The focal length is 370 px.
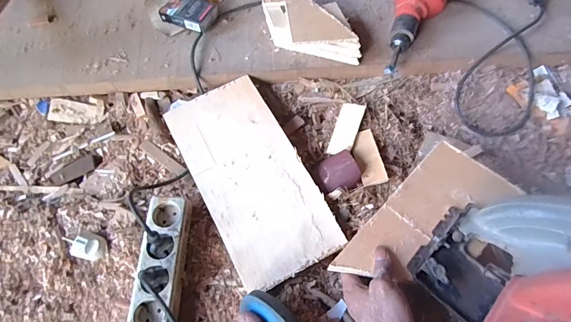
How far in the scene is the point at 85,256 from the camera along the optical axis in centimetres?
52.7

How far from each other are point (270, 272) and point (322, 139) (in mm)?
235

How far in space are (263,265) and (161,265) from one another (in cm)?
13.9

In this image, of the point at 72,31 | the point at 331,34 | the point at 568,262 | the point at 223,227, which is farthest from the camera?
the point at 72,31

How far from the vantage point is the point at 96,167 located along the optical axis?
601mm

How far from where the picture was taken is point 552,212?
33.2cm

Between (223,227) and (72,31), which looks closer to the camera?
(223,227)

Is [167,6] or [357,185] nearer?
[357,185]

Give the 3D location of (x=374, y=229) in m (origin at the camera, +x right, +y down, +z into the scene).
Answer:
(0.113, 0.088, 0.469)

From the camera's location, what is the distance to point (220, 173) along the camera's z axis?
55.7 centimetres

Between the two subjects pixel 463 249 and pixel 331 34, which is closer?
pixel 463 249

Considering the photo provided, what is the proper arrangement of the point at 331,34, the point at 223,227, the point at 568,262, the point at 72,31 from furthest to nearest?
1. the point at 72,31
2. the point at 331,34
3. the point at 223,227
4. the point at 568,262

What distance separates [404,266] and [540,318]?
0.152 m

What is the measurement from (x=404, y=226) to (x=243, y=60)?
0.381 meters

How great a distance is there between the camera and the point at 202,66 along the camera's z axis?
0.624m

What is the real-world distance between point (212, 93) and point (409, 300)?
0.425m

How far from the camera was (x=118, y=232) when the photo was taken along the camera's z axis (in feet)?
1.777

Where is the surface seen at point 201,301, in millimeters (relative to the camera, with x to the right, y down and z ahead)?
(-118, 196, 512)

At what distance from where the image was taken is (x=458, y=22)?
68.0 cm

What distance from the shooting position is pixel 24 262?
544 millimetres

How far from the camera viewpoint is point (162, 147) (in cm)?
61.0

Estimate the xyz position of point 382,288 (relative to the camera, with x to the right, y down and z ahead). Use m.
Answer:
(0.105, 0.137, 0.396)

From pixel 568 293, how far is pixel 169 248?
44.4 cm
